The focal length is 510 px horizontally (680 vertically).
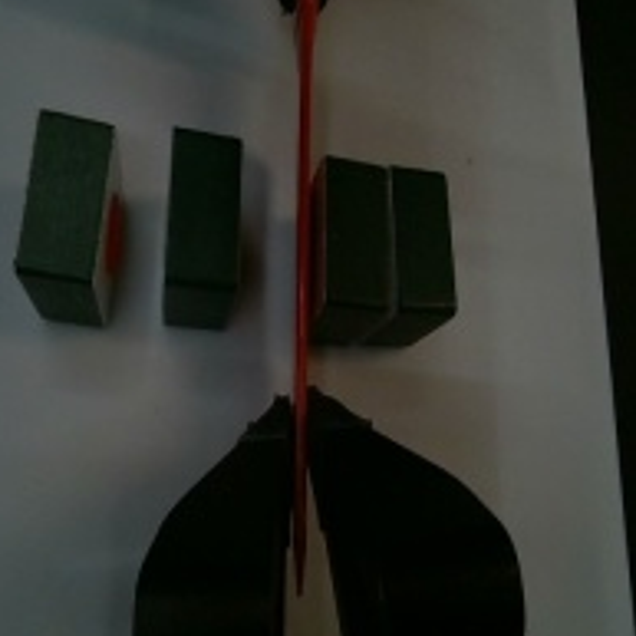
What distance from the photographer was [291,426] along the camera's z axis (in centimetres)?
12.4

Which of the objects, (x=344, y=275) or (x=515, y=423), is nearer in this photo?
(x=344, y=275)

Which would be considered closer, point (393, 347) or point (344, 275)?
point (344, 275)

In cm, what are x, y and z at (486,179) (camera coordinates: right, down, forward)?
(6.7, -4.1, 20.8)

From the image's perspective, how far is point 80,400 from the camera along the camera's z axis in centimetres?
15.1

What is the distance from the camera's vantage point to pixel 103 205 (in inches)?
5.15

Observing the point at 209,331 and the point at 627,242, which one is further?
the point at 627,242

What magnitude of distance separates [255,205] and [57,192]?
0.227ft

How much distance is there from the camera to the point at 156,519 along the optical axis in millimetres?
149

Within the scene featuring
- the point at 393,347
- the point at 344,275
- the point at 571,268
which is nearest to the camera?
the point at 344,275

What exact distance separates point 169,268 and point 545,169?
162 millimetres

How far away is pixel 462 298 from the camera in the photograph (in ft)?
0.63

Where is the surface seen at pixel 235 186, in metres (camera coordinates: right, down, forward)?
(-0.023, -0.027, 0.141)

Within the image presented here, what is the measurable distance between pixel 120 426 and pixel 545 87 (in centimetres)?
20.2

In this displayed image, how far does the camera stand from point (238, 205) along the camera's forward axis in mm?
140

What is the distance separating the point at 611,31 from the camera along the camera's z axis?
24.6cm

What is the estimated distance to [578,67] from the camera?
23.5 centimetres

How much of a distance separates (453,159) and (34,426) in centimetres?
16.7

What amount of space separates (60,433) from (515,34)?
219 mm

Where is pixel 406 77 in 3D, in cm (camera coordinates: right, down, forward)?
(3.6, -7.3, 21.0)

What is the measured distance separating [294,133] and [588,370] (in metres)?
0.13

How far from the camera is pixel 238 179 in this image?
0.14 metres

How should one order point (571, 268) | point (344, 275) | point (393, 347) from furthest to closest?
point (571, 268), point (393, 347), point (344, 275)
